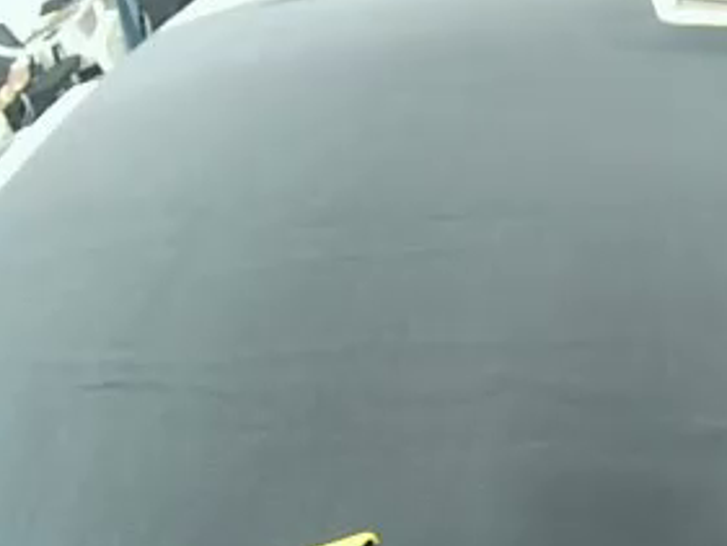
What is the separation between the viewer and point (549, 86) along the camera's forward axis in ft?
1.18

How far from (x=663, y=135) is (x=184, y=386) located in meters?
0.30

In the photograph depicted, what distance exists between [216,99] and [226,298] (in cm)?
28.7

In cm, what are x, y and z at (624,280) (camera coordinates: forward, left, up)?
(22.3, -11.5, -0.2)

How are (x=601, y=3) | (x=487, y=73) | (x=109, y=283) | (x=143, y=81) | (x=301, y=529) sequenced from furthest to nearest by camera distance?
(x=143, y=81) > (x=601, y=3) > (x=487, y=73) > (x=109, y=283) > (x=301, y=529)

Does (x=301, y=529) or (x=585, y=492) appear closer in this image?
(x=585, y=492)

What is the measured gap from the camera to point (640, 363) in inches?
7.61

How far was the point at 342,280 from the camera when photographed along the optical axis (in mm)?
276

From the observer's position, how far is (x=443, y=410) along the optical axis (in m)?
0.21

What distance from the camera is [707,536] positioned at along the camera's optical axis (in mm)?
139

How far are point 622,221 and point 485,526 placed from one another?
0.540 feet

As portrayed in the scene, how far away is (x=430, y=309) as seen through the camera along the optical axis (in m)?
0.24

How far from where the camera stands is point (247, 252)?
31.7 centimetres

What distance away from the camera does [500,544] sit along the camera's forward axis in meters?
0.17

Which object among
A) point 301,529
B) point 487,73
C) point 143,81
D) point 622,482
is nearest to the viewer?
point 622,482

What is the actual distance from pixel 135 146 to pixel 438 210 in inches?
13.86

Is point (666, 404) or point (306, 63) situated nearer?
point (666, 404)

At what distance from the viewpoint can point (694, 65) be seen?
346 millimetres

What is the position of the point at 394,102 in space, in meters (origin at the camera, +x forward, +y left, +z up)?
(0.393, -0.016, 0.124)

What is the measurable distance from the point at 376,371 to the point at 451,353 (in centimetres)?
3.3

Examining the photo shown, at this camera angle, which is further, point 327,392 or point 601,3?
point 601,3

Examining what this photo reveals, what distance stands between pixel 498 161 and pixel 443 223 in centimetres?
5.9

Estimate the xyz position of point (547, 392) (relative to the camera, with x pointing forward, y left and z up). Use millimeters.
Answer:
(199, -70, -46)
